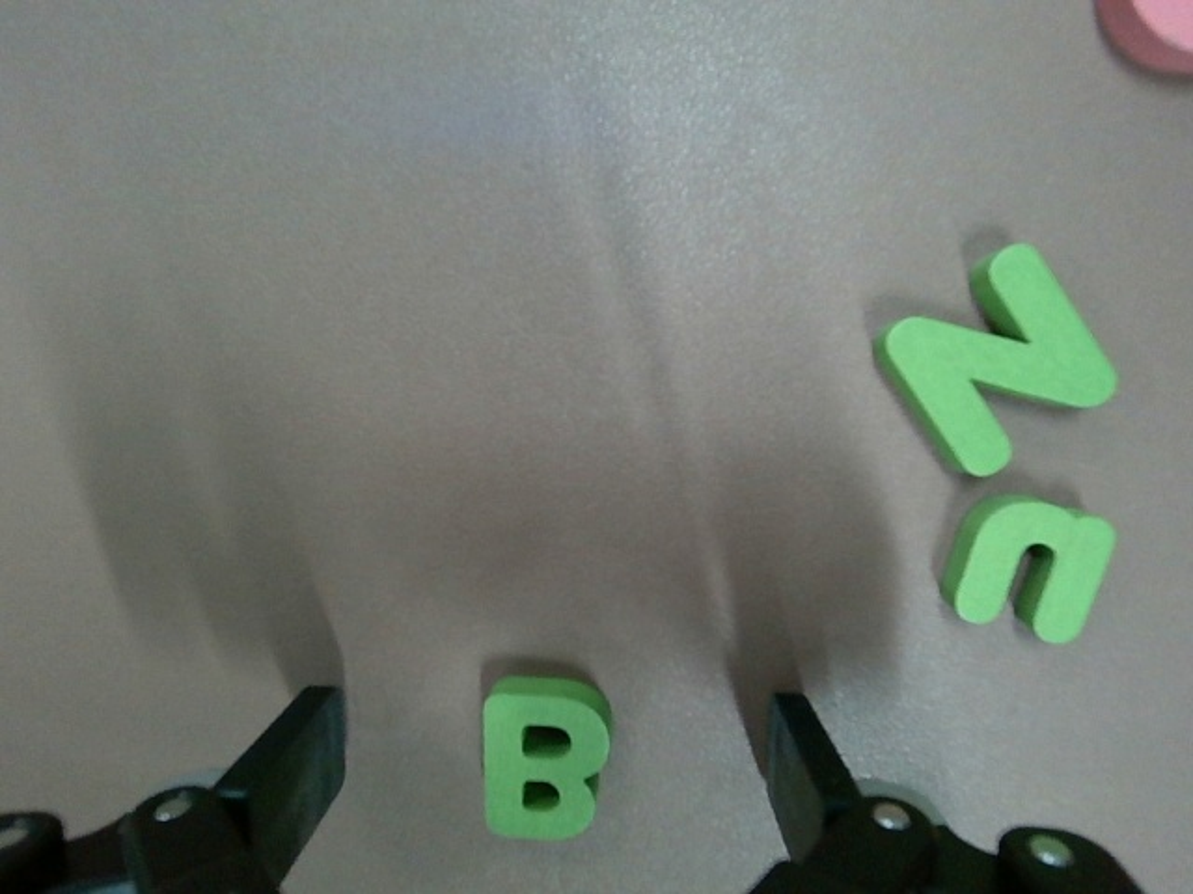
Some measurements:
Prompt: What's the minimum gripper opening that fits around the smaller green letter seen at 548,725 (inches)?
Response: About 0.9 in across.

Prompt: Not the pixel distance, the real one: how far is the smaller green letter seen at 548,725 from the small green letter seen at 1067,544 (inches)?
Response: roughly 4.1 in

